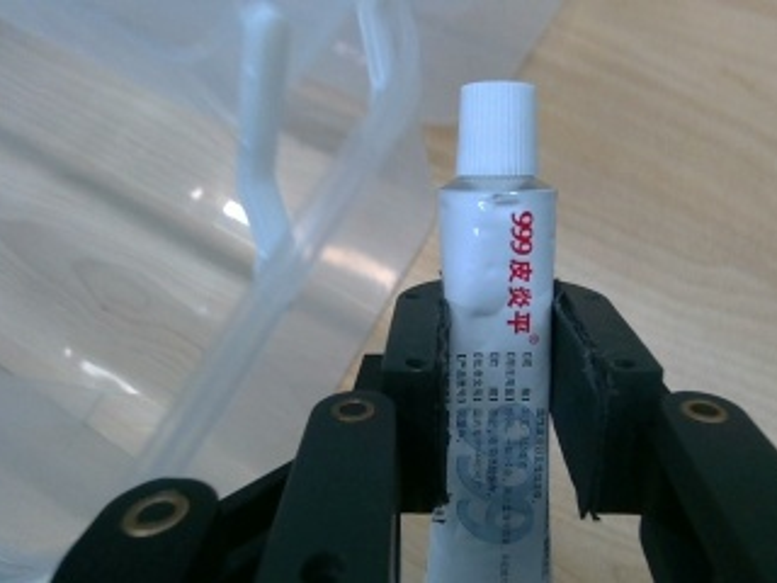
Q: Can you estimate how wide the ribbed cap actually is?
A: 1.3 centimetres.
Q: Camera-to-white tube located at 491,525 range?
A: 9.3 centimetres.
